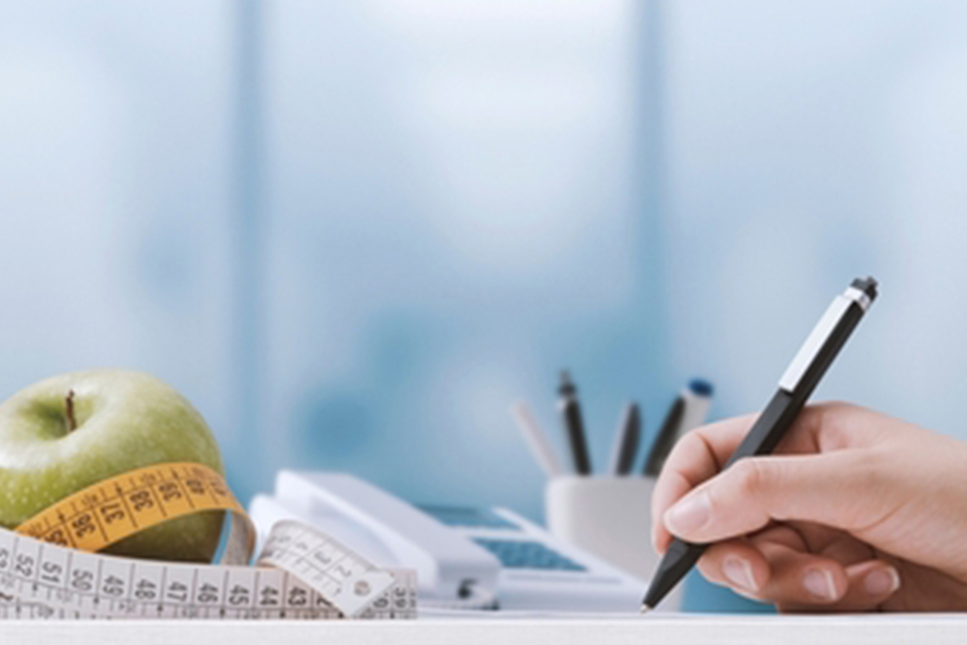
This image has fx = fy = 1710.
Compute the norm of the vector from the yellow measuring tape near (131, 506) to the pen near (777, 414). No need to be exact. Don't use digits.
Nine inches.
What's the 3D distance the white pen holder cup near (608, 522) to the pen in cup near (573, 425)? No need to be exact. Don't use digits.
Three inches.
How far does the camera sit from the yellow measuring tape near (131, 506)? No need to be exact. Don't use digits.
Twenty inches.
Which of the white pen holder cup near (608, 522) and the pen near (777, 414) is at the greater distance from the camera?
The white pen holder cup.
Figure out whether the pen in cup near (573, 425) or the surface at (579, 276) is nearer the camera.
The pen in cup near (573, 425).
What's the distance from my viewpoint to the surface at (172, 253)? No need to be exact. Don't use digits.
Forty-eight inches.
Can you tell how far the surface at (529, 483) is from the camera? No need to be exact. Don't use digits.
Fifty-one inches.
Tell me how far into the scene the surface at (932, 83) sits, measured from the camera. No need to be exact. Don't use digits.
Forty-nine inches.
